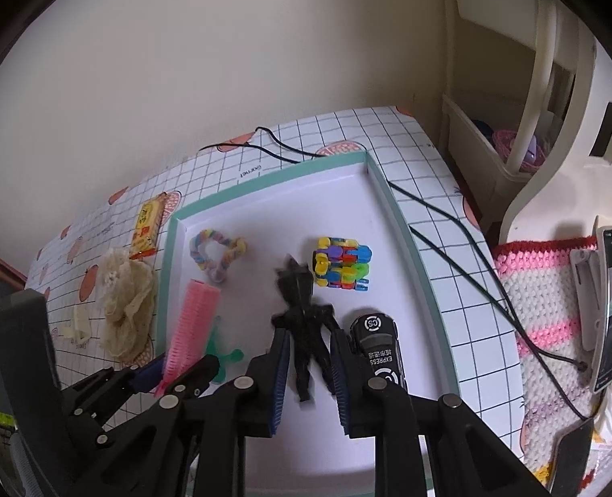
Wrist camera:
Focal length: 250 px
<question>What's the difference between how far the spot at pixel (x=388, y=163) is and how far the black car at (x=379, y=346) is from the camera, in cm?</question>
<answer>Approximately 11.9 centimeters.</answer>
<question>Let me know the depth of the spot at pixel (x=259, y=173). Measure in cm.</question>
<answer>Approximately 30.3 centimeters.</answer>
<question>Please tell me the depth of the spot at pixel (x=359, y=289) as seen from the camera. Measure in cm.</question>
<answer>Approximately 18.4 centimeters.</answer>
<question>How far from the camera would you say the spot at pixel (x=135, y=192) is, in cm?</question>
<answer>Approximately 38.5 centimeters.</answer>
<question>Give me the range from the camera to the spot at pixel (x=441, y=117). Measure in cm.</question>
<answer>Approximately 36.5 centimeters.</answer>
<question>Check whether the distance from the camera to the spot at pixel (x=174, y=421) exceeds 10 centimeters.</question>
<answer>No.</answer>
